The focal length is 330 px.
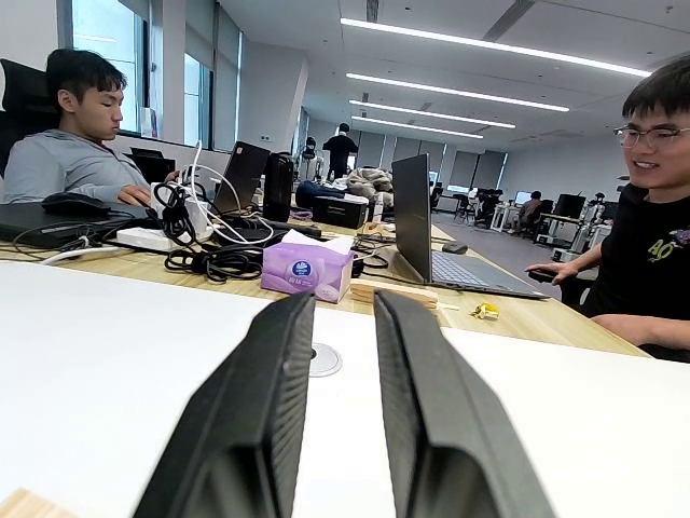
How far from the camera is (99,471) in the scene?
0.175 m

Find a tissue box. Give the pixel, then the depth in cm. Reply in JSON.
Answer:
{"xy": [307, 270], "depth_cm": 46.9}

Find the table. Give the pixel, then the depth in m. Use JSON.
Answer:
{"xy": [109, 346], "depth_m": 0.280}

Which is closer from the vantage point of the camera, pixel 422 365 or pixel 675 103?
pixel 422 365

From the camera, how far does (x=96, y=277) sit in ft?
1.344

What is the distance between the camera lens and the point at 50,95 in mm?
1013

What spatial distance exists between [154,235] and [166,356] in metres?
0.380

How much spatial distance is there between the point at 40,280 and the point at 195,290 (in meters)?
0.169

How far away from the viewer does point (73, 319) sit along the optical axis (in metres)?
0.310

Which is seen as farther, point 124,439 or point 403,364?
point 124,439

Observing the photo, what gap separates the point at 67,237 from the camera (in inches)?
20.49

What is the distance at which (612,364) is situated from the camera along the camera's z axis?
40.5cm

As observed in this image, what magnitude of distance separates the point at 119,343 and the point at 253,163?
94.2cm

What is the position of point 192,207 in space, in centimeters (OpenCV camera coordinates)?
(-28.4, -13.1, 61.0)

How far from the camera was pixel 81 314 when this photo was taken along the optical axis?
0.321 meters

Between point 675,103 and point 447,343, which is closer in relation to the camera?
point 447,343

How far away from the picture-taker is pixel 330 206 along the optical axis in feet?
4.132

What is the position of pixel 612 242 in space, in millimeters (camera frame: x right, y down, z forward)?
(738, -99, 900)

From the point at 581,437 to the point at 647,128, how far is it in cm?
79.2
